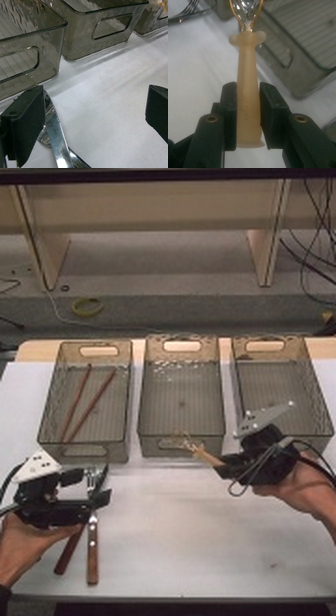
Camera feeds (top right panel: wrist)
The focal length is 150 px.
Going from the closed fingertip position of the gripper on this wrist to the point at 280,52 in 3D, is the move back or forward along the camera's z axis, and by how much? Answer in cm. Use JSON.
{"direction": "forward", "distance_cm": 6.0}

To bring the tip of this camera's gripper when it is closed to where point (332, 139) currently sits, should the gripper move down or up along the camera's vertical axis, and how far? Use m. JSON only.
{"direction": "down", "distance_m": 0.051}

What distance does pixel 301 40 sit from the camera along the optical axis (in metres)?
0.239

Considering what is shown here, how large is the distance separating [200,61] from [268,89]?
159mm

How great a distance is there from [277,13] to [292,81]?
0.142 m

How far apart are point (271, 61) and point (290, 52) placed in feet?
0.155

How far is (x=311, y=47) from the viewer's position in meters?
0.235

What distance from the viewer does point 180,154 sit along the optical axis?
0.190 feet

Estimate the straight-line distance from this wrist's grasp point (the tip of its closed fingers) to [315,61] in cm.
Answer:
6.7

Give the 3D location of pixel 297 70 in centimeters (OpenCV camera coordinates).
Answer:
(4.6, -1.3, 16.3)

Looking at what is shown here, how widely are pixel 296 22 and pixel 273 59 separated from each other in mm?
101

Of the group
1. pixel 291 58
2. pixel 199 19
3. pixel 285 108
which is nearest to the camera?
pixel 285 108

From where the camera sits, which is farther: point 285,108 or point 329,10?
point 329,10

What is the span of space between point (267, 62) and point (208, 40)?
0.102 m

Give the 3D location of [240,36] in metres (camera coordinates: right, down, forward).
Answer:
(-0.007, -0.028, 0.091)

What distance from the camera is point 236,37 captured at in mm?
93

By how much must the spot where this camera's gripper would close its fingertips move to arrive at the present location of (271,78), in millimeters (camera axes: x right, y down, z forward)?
(31, -16, 99)

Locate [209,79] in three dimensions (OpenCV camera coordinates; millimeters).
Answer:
(-60, -6, 208)

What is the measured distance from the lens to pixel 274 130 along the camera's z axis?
7.5cm

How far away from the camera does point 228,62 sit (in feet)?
0.723

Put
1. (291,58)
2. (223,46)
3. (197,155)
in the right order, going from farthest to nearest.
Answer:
(223,46) → (291,58) → (197,155)

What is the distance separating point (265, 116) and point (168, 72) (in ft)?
0.610

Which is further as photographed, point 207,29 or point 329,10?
point 329,10

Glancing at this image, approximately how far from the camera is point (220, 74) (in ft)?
0.694

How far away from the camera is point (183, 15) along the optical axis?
25.4 centimetres

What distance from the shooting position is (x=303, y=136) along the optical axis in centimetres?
6.0

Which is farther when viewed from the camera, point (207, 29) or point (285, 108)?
point (207, 29)
